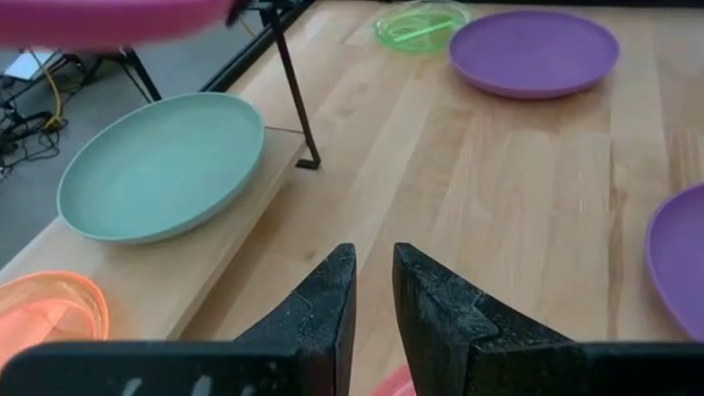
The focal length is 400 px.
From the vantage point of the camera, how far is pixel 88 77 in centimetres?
268.1

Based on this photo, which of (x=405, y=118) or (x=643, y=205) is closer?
(x=643, y=205)

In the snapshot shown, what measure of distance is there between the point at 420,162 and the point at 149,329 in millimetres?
291

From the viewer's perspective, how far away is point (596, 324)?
0.935ft

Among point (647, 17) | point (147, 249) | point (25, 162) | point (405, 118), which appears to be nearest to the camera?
point (147, 249)

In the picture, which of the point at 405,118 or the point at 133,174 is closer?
the point at 133,174

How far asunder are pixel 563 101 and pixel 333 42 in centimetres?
34.9

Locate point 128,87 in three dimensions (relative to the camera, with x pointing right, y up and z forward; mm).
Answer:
(-1467, 730, 2533)

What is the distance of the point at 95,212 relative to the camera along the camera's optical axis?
34.5 cm

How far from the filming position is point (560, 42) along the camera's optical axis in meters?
0.533

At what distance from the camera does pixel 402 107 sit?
0.489 metres

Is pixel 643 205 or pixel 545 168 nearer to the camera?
pixel 643 205

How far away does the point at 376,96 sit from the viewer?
51.1 centimetres

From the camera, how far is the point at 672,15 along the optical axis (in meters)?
0.547

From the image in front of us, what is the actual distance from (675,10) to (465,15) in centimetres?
27.8

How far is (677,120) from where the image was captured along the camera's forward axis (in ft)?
1.354

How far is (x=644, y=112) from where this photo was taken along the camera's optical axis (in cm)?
42.6

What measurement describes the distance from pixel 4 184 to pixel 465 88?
8.171 ft

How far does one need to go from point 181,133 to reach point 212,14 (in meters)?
0.250

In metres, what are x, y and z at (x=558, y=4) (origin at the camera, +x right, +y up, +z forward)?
(0.316, 0.298, 0.610)

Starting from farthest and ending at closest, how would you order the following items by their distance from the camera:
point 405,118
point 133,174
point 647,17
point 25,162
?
point 25,162 > point 647,17 > point 405,118 > point 133,174

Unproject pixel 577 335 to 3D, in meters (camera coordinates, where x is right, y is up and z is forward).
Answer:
(0.159, -0.097, 0.281)

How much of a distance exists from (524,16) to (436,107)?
0.220 meters
